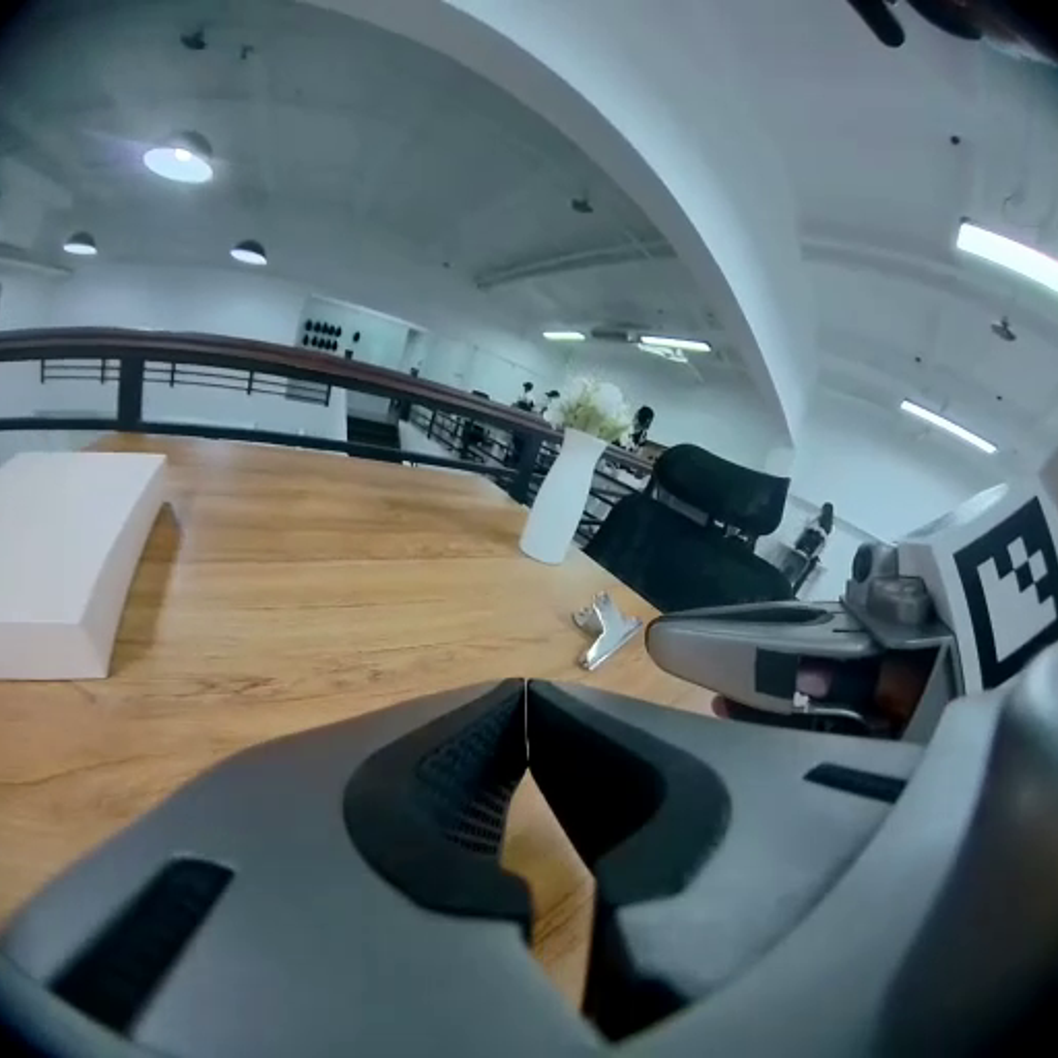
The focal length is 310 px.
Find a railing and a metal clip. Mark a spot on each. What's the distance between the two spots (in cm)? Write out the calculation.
Railing: pixel (308, 377), depth ≈ 66.2 cm
Metal clip: pixel (598, 618), depth ≈ 40.1 cm
Offset across the image ≈ 82.6 cm
Depth offset = 66.2 - 40.1 = 26.1 cm
Distance = √(offset across the image² + depth offset²) = √(82.6² + 26.1²) = 86.6 cm
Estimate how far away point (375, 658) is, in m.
0.25
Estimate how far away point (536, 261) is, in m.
4.00
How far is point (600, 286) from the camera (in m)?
3.95
